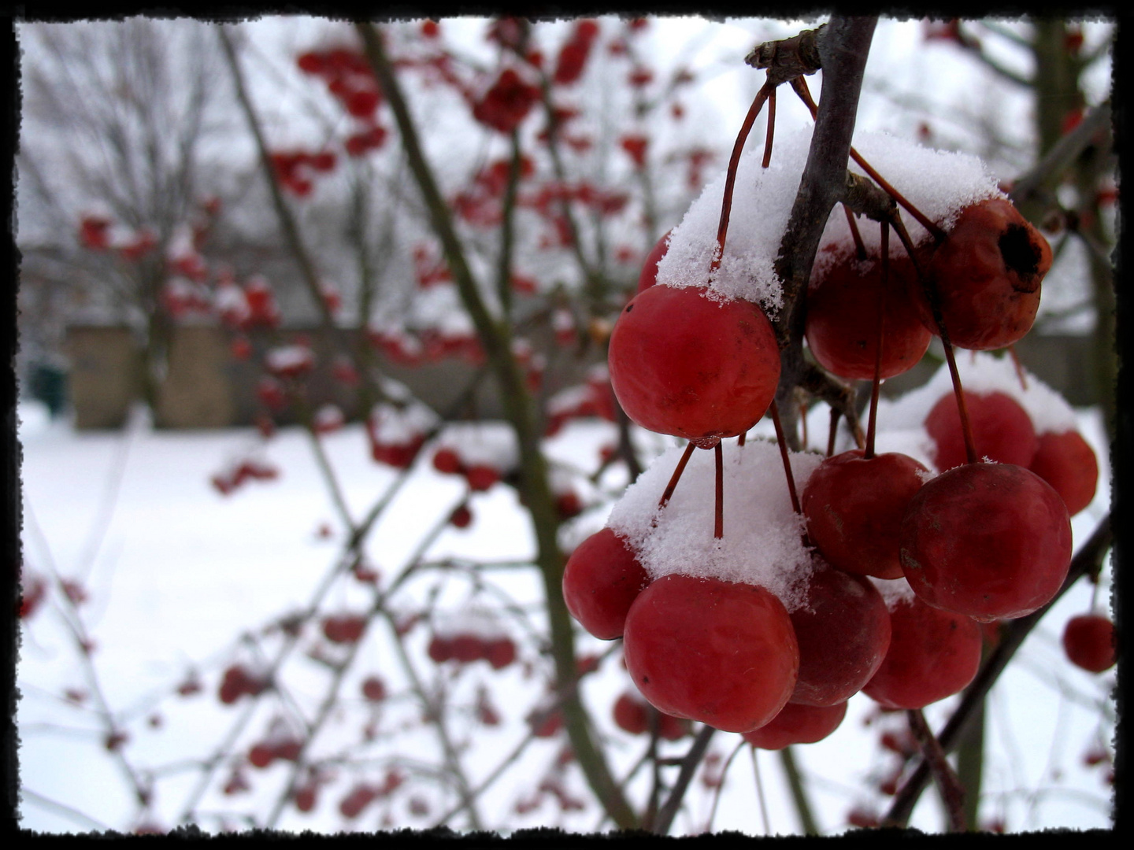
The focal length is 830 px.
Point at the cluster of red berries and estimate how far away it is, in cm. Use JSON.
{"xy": [840, 497], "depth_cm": 6.9}
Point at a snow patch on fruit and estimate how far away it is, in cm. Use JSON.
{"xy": [777, 202], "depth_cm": 6.7}
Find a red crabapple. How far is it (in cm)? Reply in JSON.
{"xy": [711, 652], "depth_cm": 6.3}
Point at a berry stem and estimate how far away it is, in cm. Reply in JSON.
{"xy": [943, 334], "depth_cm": 6.6}
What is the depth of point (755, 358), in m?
0.058
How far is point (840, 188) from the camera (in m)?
0.062
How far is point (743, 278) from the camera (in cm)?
6.2
